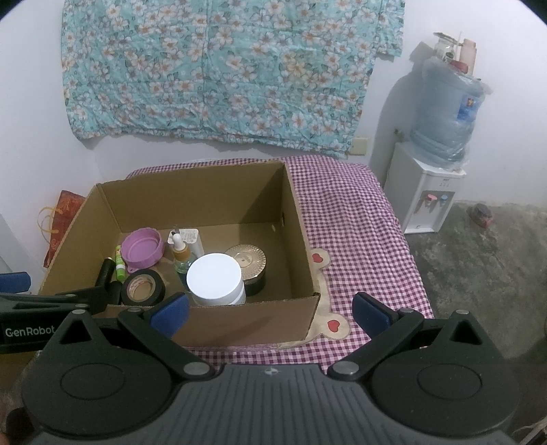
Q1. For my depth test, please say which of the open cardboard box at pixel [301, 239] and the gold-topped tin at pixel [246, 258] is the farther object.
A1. gold-topped tin

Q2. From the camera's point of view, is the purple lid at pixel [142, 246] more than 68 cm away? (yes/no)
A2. No

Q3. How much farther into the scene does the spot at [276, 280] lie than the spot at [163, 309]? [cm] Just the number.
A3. 23.9

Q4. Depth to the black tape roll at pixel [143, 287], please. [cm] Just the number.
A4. 30.9

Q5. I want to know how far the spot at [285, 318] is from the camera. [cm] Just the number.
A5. 22.3

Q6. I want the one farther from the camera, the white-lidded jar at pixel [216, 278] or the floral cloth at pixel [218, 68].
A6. floral cloth

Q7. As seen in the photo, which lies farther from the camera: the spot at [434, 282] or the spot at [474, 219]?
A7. spot at [474, 219]

